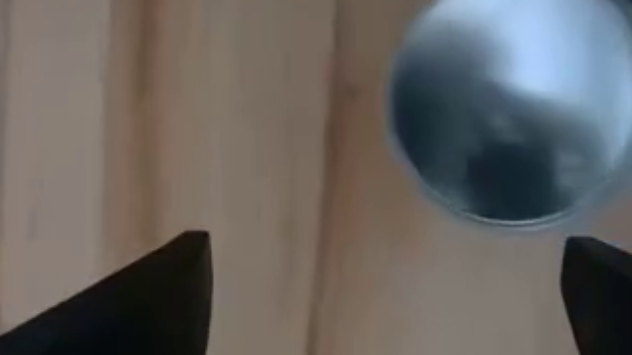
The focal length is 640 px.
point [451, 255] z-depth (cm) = 25.9
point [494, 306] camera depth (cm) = 26.0
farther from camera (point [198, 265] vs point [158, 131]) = point [158, 131]
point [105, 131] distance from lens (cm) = 26.9
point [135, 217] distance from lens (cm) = 27.3
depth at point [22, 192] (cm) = 27.7
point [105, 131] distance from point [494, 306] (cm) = 17.6
